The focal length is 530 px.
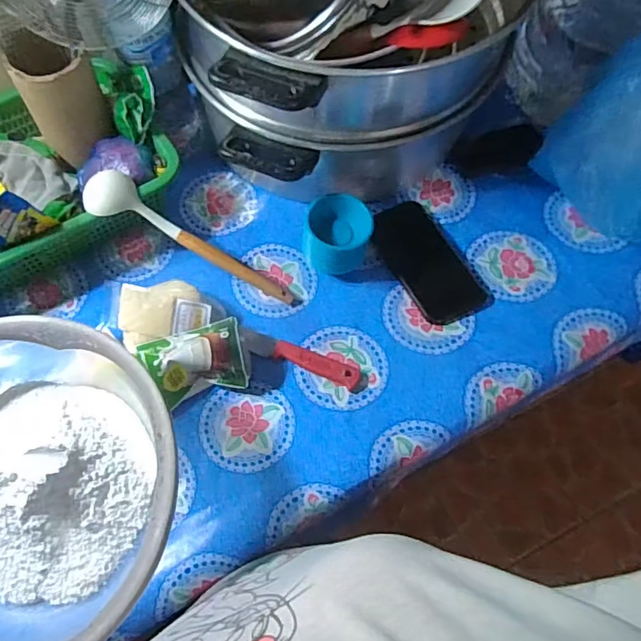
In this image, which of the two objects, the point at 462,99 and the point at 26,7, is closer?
the point at 26,7

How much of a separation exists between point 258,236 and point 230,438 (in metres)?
0.260

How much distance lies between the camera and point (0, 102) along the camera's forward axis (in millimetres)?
615

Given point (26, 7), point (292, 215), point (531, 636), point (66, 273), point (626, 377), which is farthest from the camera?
point (626, 377)

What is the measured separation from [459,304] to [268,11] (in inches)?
14.35

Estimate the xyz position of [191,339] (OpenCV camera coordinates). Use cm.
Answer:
(-14.2, 2.1, 55.1)

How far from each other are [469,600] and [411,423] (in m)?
0.291

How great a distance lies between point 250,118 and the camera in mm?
579

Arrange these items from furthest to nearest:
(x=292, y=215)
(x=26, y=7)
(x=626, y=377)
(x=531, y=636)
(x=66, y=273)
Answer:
1. (x=626, y=377)
2. (x=292, y=215)
3. (x=66, y=273)
4. (x=26, y=7)
5. (x=531, y=636)

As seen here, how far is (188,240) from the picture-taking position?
59.0cm

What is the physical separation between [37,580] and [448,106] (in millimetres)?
650

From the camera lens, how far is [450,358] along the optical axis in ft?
1.958

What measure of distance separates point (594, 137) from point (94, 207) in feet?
1.720

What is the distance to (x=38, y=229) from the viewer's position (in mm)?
536

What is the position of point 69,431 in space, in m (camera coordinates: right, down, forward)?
(-0.245, 0.108, 0.477)

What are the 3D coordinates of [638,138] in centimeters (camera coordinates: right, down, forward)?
(29.2, -16.9, 55.6)

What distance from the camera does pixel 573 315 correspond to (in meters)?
0.626

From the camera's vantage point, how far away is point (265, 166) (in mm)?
574

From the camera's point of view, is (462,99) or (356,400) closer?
(356,400)

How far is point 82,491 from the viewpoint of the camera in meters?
0.459

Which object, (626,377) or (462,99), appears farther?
(626,377)

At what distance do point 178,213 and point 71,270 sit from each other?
150 millimetres

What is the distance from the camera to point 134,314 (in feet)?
1.819
